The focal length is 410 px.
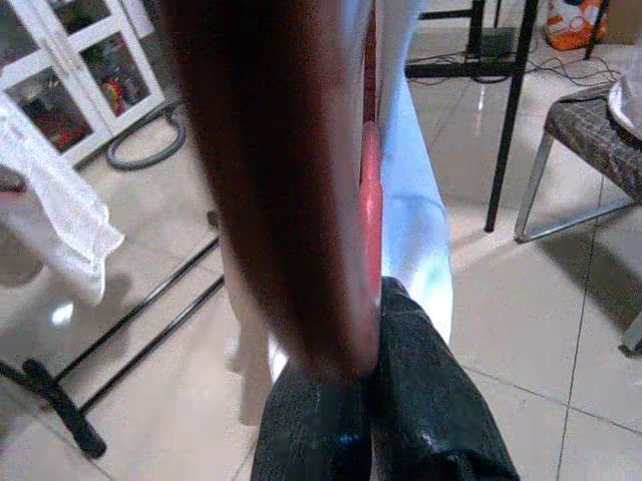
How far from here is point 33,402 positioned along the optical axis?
95.5 cm

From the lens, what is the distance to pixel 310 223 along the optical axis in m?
0.07

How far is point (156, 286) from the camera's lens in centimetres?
113.8

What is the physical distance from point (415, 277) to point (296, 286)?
0.06m

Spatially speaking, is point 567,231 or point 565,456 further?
point 567,231

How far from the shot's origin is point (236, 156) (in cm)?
6.1

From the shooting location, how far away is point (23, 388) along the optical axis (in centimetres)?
98.1

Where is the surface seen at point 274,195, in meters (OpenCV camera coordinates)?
(-0.009, -0.007, 0.063)

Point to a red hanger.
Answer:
(369, 200)

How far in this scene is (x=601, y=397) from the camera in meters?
0.81

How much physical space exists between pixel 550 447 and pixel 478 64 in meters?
0.77

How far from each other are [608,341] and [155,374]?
102.3 centimetres

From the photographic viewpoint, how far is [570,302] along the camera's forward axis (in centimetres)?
94.2

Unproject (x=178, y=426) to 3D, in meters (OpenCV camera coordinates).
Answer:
(-0.328, 0.394, 0.870)

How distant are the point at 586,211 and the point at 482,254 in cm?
34.3

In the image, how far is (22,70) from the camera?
4.275 ft

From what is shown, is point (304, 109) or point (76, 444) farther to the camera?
point (76, 444)

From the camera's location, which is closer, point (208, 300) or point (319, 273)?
point (319, 273)
